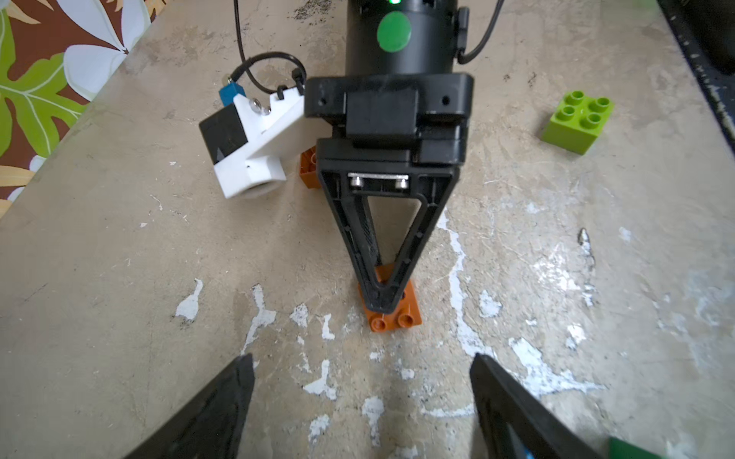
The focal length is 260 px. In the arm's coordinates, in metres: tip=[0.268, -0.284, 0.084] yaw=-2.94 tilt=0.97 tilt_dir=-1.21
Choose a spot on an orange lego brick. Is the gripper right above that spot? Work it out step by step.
Orange lego brick: pixel (404, 318)
Going straight down, the gripper lands at: (393, 370)
Error right in the image ≈ 0.011 m
Error up in the image ≈ 0.026 m
Image right, in the arm's axes = (cos(yaw), sin(yaw)) = (cos(-2.94), sin(-2.94)) = (-0.980, -0.200)
Image up, in the arm's axes = (-sin(yaw), cos(yaw)) = (0.200, -0.980)
Move = error right × image right + error up × image up = 0.011 × (-0.980, -0.200) + 0.026 × (0.200, -0.980) = (-0.006, -0.028) m
Goal = tip + move = (0.268, -0.284) + (-0.006, -0.028) = (0.262, -0.312) m
Length of the move = √((-0.006)² + (-0.028)²) = 0.029 m
Lined up (within 0.02 m)? 0.029 ≥ 0.02, so no
